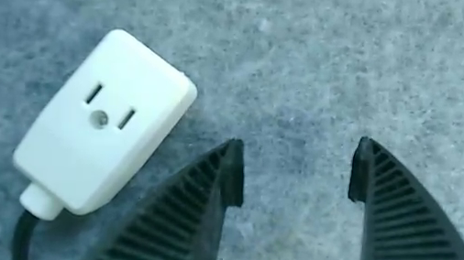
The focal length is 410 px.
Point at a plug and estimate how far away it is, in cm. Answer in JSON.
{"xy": [98, 130], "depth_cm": 11.8}
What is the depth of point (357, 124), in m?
0.142
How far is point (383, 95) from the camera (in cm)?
14.5
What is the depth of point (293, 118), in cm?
14.0
